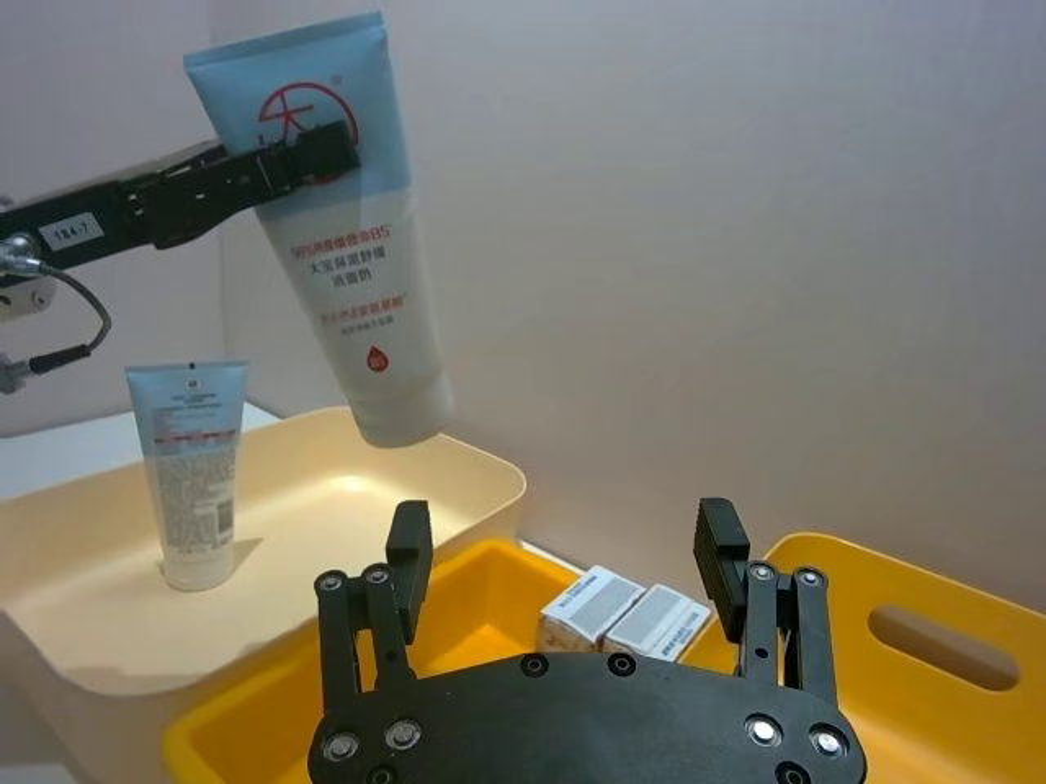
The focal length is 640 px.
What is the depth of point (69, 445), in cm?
70.2
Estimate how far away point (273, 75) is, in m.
0.24
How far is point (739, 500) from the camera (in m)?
0.47
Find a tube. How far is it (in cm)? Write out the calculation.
Location: (344, 236)
Opposite edges: (282, 33), (375, 445)
Size in pixels = √((375 − 282)² + (445 − 33)²) = 422 px
Physical size ≈ 17.3 cm
Depth = focal length × physical size ÷ size in pixels = 640 × 17.3 ÷ 422 = 26.2 cm
